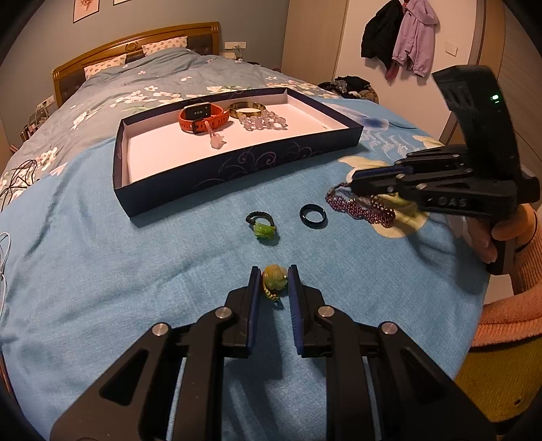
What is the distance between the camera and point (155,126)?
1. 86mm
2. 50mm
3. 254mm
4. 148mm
3
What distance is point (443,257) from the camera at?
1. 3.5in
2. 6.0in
2
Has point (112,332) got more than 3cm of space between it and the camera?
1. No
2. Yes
2
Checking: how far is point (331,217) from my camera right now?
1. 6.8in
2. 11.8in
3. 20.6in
1
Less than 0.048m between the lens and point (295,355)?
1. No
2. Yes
1
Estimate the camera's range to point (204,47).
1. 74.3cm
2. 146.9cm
2
